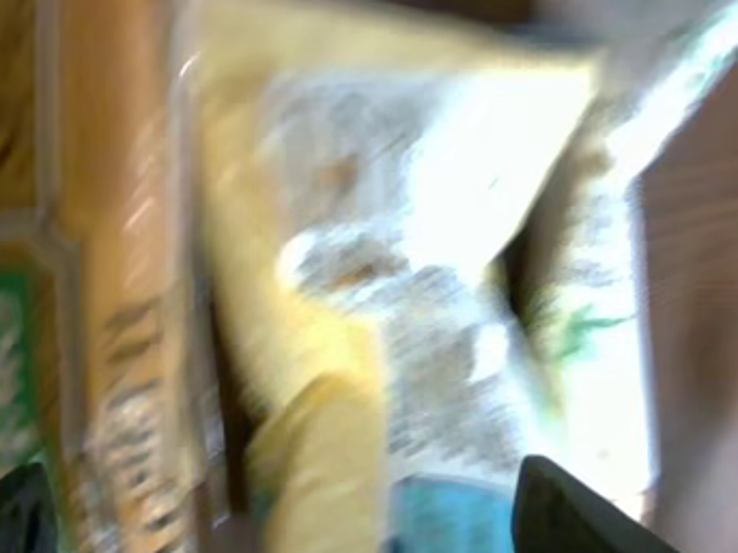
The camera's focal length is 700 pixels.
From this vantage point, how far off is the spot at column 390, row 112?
15.0 cm.
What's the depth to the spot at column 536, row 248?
21.4 cm.
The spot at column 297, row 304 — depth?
15.1 cm.
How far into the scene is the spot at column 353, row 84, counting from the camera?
14.4 cm.
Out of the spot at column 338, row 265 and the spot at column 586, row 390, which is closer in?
The spot at column 338, row 265.
